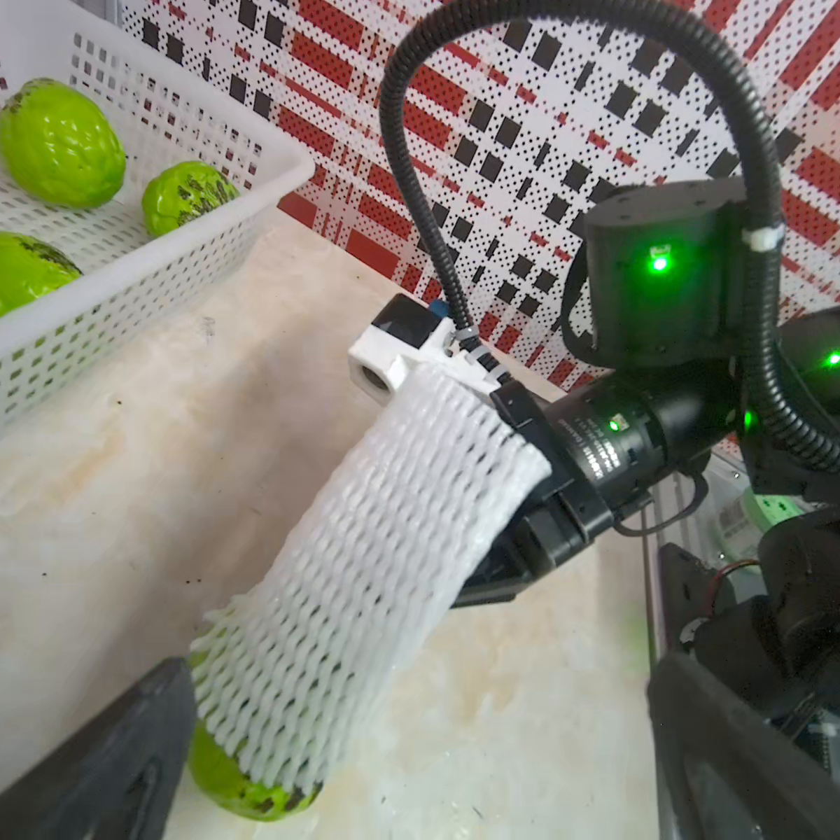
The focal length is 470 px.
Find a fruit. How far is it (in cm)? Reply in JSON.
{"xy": [57, 144], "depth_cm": 31.8}
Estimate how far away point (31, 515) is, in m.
0.231
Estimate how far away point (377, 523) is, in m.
0.157
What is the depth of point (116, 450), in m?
0.269
